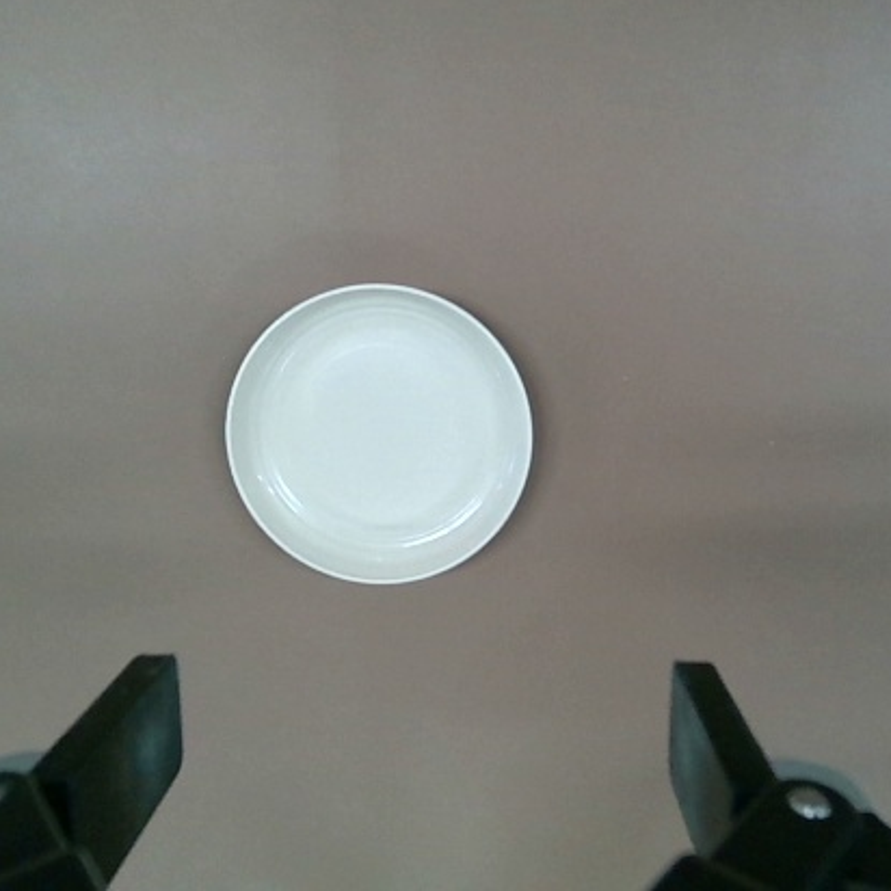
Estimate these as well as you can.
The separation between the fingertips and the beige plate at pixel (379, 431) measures 40.1 centimetres.
